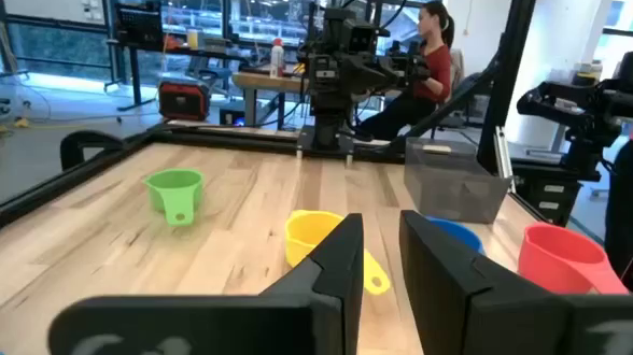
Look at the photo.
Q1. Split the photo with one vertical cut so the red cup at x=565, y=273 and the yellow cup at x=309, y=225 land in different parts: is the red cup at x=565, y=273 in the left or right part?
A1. right

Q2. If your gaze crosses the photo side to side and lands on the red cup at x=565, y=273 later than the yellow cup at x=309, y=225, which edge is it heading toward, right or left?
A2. right

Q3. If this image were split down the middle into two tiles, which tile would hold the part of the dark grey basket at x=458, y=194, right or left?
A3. right

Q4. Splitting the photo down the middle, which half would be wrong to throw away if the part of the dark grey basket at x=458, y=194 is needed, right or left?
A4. right

